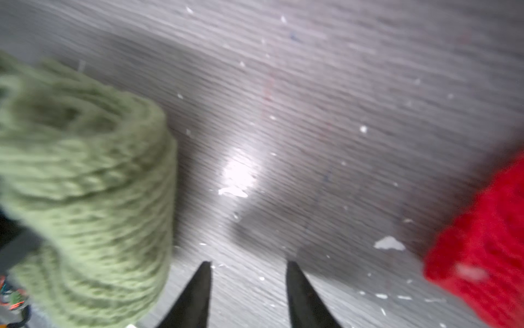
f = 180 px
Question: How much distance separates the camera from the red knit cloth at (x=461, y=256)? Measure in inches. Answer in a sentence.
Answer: Along the camera's viewing axis, the red knit cloth is 2.4 inches out.

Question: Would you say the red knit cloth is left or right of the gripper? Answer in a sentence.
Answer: Horizontally, the red knit cloth is offset from the gripper to the right.

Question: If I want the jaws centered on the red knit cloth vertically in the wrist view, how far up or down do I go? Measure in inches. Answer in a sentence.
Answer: To bring the jaws onto the red knit cloth vertically in the wrist view, the gripper should travel 1.4 inches up.

